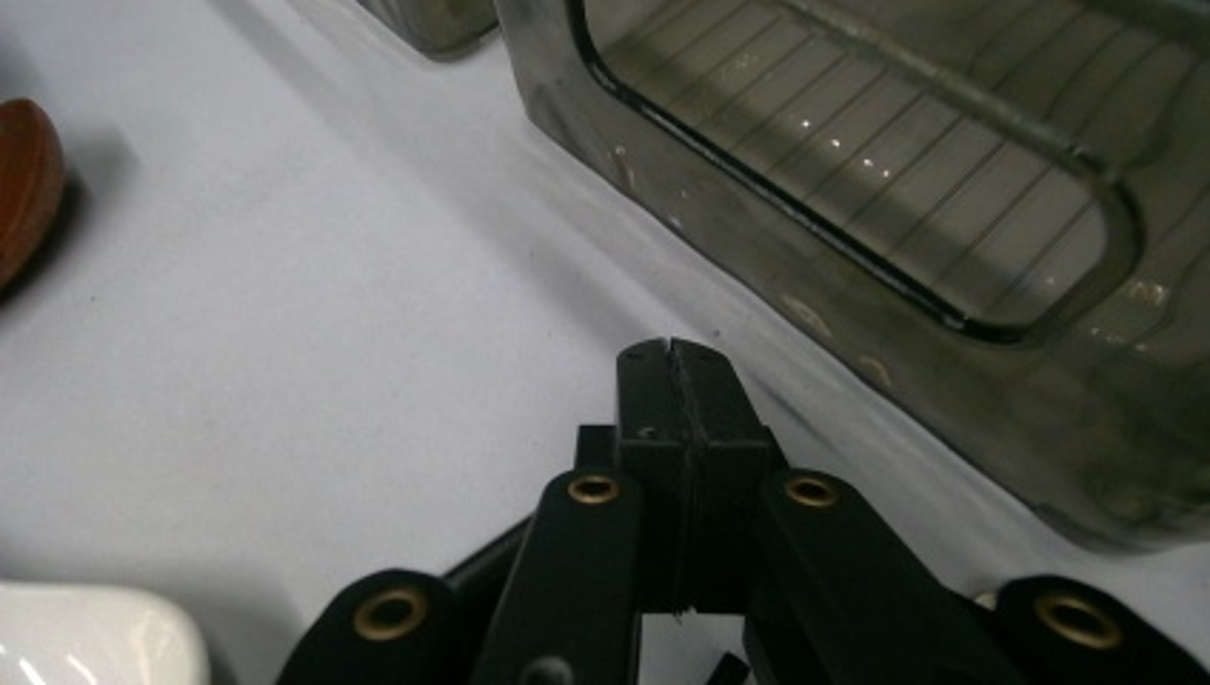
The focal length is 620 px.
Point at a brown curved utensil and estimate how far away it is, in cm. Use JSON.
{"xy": [32, 152], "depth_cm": 14.3}
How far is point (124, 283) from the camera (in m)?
0.145
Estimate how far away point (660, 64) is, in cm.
15.3
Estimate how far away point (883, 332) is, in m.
0.097
